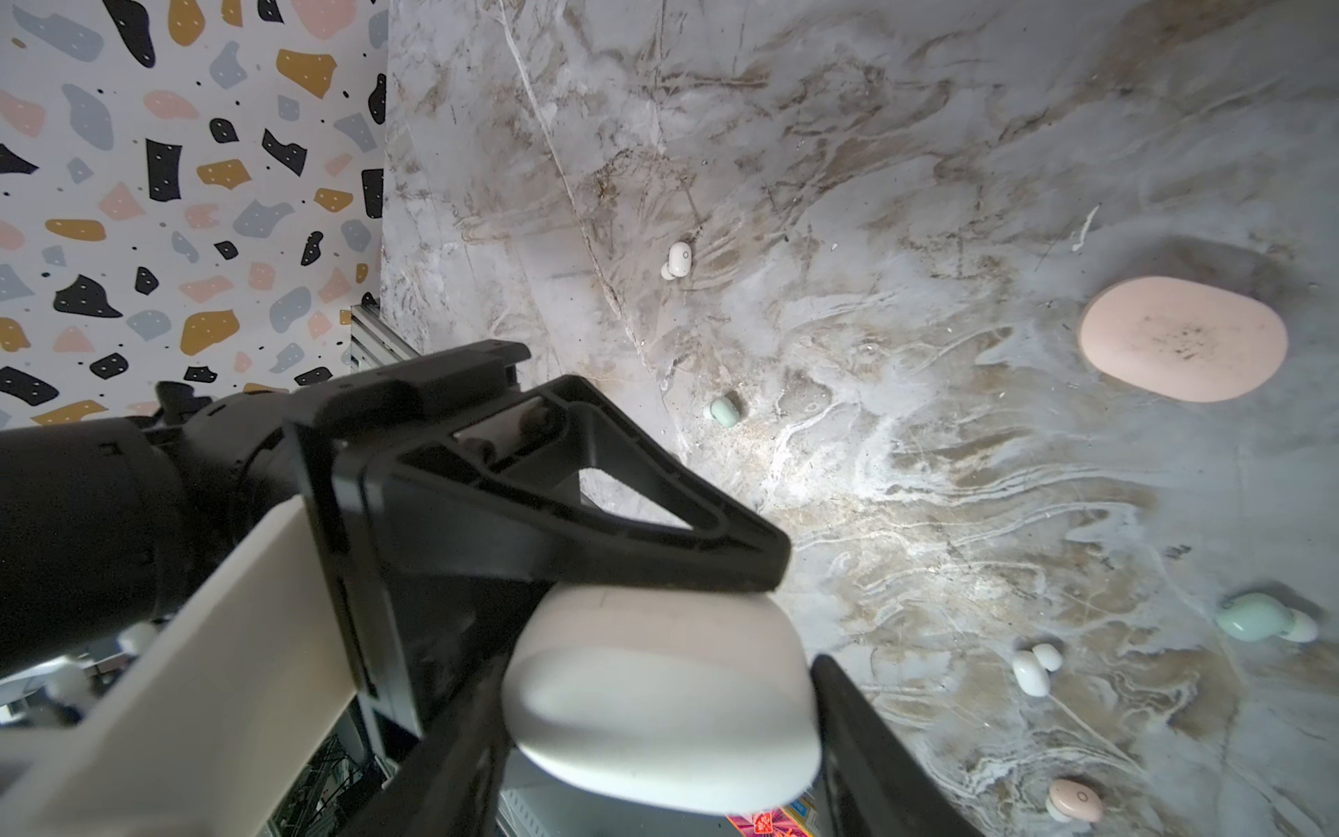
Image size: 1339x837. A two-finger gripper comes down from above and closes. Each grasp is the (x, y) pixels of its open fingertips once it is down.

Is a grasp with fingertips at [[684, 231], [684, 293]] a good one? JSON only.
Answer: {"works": true}

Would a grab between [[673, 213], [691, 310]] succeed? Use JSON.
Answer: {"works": true}

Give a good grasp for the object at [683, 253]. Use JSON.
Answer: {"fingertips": [[674, 214], [688, 310]]}

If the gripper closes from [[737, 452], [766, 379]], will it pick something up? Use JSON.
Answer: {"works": false, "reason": "misses"}

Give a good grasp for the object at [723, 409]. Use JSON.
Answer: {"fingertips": [[718, 431], [740, 386]]}

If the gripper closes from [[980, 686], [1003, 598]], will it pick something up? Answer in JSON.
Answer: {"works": false, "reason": "misses"}

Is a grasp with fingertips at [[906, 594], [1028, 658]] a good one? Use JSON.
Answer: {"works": false, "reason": "finger_hits_object"}

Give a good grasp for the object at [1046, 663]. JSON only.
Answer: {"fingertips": [[991, 640], [1078, 682]]}

